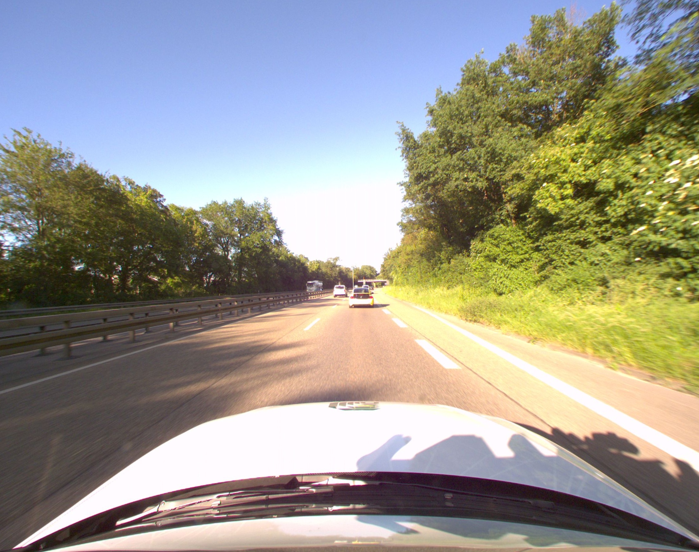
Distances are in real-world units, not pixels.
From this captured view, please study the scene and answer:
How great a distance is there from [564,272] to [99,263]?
107 feet

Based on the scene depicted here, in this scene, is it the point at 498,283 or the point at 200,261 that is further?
the point at 200,261

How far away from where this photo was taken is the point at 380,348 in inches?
295

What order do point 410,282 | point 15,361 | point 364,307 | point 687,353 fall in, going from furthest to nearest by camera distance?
1. point 410,282
2. point 364,307
3. point 15,361
4. point 687,353

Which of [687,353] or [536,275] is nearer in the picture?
[687,353]

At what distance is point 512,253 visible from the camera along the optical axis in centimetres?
1806

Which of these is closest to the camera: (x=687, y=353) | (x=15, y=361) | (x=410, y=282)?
(x=687, y=353)

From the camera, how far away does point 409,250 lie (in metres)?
48.3

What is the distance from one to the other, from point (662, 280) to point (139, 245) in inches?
1479

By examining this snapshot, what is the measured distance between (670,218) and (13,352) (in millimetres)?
15561

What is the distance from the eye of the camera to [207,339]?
8.92m

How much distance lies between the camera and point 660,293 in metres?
8.95

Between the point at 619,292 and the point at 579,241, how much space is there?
3550 millimetres

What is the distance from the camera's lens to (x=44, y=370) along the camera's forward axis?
19.2 ft

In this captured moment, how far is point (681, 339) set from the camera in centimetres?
570

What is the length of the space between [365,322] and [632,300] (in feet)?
28.9

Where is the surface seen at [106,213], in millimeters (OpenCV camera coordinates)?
(-20809, -5221, 26467)

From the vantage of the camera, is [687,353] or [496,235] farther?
[496,235]

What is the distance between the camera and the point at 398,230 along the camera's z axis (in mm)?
33761

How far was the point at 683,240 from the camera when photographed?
830 cm

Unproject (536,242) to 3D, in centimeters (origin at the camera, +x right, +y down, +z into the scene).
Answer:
(1060, -187, 1746)

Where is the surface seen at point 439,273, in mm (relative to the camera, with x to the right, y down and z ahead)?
(10149, -240, 34422)

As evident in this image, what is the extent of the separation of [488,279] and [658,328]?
16525 mm
